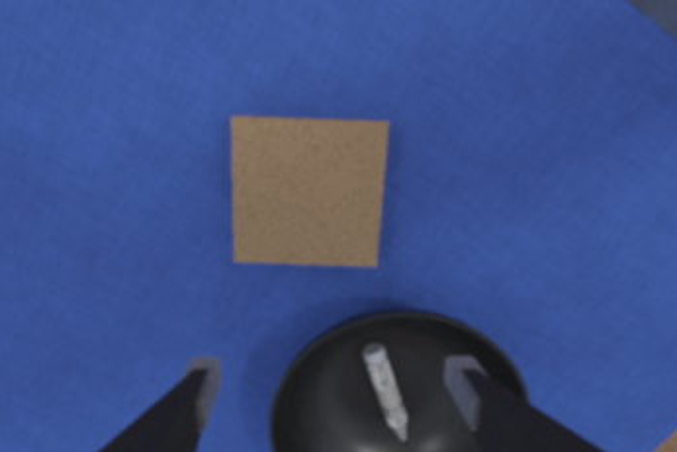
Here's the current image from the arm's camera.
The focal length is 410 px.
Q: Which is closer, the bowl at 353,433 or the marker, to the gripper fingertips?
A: the marker
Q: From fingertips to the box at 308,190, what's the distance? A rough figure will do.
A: ~142 mm
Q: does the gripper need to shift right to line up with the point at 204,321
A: no
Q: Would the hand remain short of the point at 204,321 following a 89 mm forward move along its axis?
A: yes
